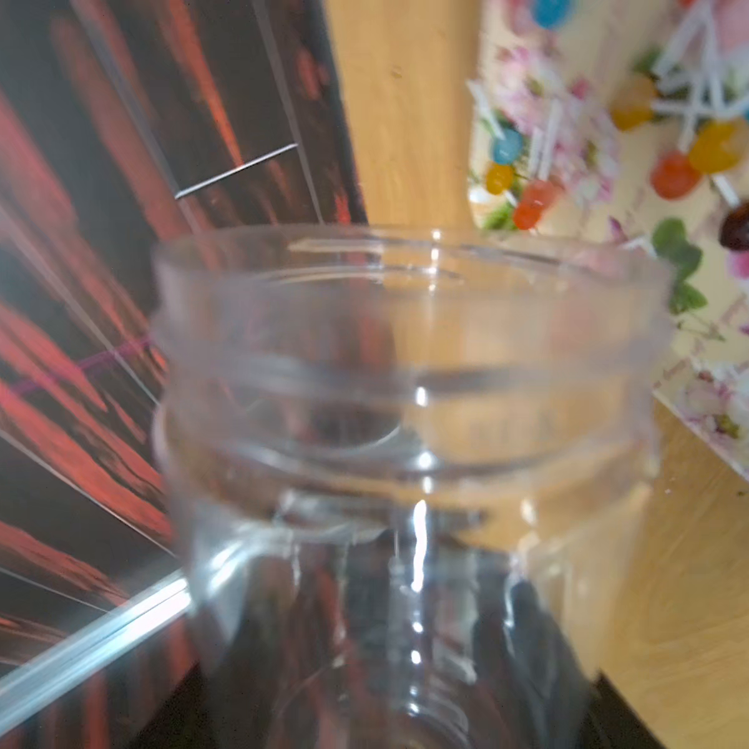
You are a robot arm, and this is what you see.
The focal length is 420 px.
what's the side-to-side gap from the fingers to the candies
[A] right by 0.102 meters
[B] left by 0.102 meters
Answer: A
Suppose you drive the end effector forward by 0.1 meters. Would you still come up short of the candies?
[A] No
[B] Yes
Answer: A
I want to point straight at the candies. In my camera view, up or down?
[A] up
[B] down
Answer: A
